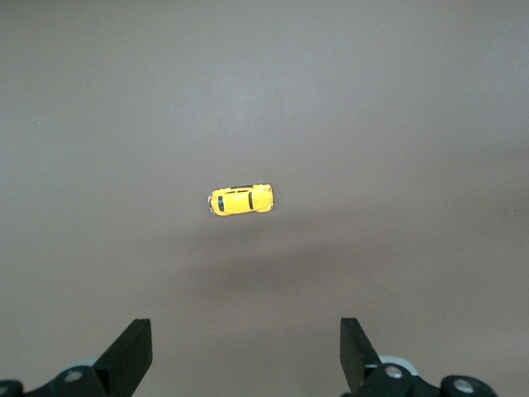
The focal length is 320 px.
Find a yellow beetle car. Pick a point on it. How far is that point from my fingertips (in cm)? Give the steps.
Where the fingertips would meet: pixel (246, 323), depth: about 16.4 cm
Yellow beetle car: pixel (226, 202), depth: about 52.7 cm
Forward = object depth - fingertip depth = 52.7 - 16.4 = 36.3 cm
Right of the fingertips: about -5.6 cm
Down from the fingertips: about -6.2 cm
Straight-line distance = sqrt(forward^2 + right^2 + down^2) = sqrt(36.3^2 + (-5.6)^2 + (-6.2)^2) = 37.2 cm
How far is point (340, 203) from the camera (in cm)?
56.1
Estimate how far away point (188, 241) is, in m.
0.565
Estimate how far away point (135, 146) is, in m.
0.534
